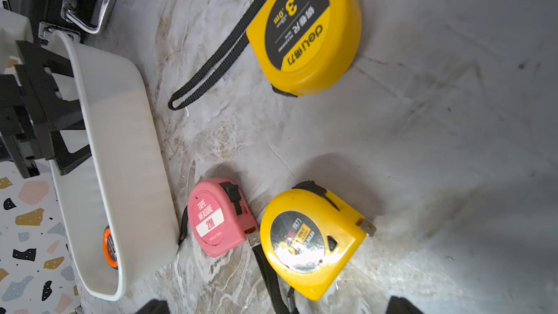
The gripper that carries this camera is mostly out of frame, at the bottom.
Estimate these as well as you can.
Approach-axis distance from fingertips to the pink tape measure @ (217, 214), please.
Answer:
8.9 cm.
Approach-axis distance from fingertips to the black strap @ (236, 42), please.
Answer:
13.5 cm.
wrist cam: the black strap @ (236, 42) above or below the jaws' center line, how far
Answer:
Up 9.2 cm.
